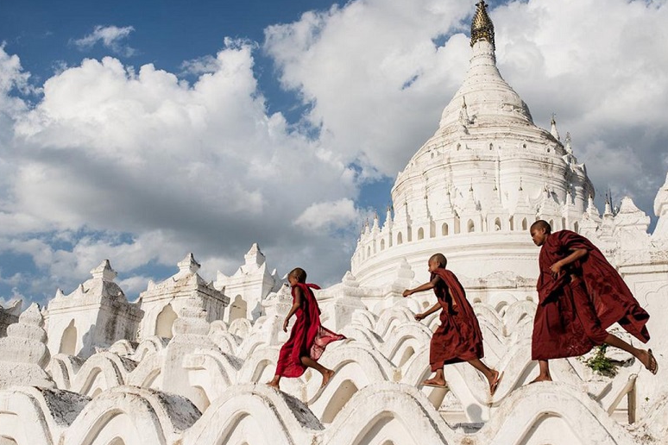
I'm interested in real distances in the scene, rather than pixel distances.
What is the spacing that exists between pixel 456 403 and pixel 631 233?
383cm

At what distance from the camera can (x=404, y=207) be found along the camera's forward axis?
40.6 metres

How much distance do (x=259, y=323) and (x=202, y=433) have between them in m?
13.2

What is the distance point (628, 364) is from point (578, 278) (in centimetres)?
476

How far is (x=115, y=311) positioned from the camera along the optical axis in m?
24.2

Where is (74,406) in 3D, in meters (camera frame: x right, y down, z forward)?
(-2.31, 1.64, 5.62)

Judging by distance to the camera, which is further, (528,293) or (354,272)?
(354,272)

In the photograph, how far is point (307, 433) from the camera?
13.6 ft

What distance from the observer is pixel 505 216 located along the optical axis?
3174 cm

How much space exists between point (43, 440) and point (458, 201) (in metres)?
34.0

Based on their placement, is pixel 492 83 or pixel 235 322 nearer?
pixel 235 322

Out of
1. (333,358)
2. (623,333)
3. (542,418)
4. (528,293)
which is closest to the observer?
(542,418)

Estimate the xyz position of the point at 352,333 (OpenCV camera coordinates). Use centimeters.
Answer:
(32, 192, 1085)

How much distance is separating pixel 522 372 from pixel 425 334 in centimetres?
294

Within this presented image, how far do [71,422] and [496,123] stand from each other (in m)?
39.4

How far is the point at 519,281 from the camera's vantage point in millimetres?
19996

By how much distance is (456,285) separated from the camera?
239 inches

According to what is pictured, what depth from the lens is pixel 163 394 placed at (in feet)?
15.9

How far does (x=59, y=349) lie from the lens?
957 inches

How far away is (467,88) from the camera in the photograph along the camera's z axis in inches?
1869

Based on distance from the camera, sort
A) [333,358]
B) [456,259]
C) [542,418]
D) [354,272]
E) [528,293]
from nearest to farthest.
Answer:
[542,418], [333,358], [528,293], [456,259], [354,272]

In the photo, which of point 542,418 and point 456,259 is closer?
point 542,418

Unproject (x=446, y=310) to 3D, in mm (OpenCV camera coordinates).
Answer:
(1096, 852, 6067)
